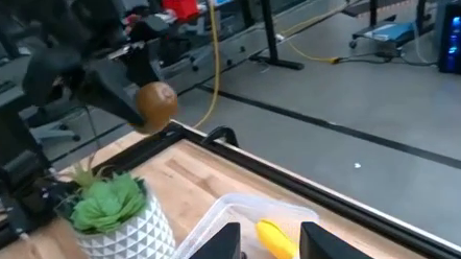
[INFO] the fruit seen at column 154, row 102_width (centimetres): 5
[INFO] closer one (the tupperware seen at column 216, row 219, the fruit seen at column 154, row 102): fruit
